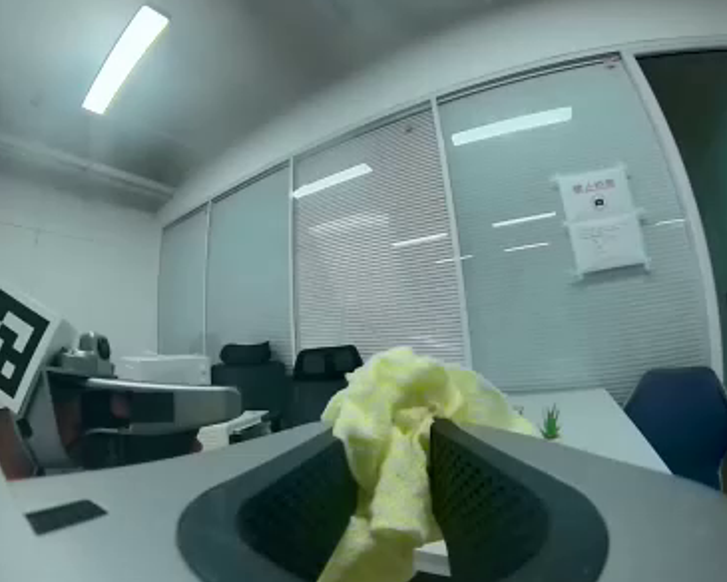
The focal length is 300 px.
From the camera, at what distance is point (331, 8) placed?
1.62m

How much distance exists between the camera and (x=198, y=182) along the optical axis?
2948mm

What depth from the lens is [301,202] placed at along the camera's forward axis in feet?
6.76

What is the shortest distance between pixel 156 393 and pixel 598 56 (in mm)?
2044

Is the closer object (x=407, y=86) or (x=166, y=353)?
(x=407, y=86)

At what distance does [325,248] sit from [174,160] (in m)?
2.52

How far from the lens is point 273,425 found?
1.45m

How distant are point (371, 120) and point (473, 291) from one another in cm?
125.5

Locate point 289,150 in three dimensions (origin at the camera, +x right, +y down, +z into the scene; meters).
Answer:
(-0.585, -1.077, 2.163)

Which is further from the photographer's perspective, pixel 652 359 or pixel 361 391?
pixel 652 359

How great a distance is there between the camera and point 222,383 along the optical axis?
1.83 meters

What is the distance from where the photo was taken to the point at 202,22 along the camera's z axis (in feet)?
5.23

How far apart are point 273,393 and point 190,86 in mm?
2593

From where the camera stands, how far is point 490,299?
1.33 metres

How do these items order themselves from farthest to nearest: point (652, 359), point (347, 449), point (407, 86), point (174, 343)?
point (174, 343) → point (407, 86) → point (652, 359) → point (347, 449)

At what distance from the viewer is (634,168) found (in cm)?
97.5

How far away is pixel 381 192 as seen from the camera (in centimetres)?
170.7

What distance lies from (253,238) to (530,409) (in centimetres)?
218.8

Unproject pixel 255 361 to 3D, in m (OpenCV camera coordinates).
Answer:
(-0.715, 0.470, 1.939)

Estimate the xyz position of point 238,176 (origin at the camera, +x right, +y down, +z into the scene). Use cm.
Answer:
(-114.6, -101.6, 251.7)

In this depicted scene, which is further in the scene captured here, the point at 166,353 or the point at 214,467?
the point at 166,353

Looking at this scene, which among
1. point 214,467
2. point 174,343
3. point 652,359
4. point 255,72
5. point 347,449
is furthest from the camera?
point 174,343

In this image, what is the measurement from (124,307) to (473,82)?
3926 millimetres
